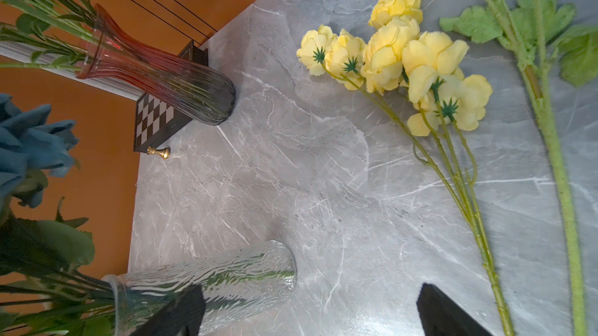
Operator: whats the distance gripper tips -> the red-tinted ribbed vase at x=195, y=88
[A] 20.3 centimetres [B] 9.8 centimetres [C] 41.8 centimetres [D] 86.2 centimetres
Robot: C
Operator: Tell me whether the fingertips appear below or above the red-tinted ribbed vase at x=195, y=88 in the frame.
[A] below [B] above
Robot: A
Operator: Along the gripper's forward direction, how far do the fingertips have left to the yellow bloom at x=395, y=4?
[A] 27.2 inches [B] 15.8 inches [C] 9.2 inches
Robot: C
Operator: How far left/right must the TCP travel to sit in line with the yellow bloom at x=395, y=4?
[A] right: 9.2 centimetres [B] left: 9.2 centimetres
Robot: A
